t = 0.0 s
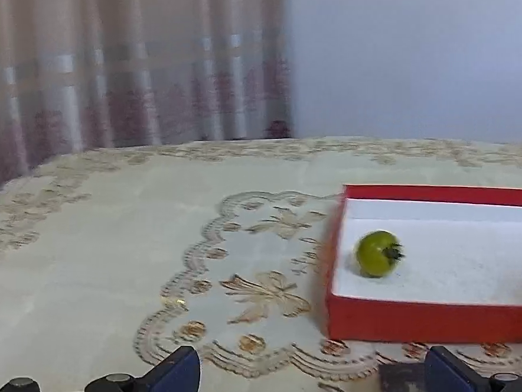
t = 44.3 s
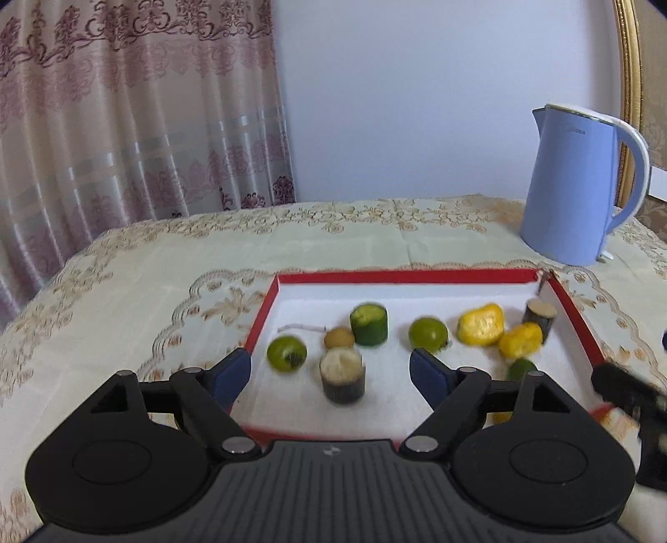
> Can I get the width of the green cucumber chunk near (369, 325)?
0.033 m
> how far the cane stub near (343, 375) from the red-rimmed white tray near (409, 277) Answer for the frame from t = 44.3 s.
0.150 m
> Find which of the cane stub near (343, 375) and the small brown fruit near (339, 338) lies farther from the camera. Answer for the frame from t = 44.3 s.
the small brown fruit
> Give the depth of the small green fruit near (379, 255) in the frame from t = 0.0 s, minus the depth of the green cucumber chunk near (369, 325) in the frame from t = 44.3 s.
0.056 m
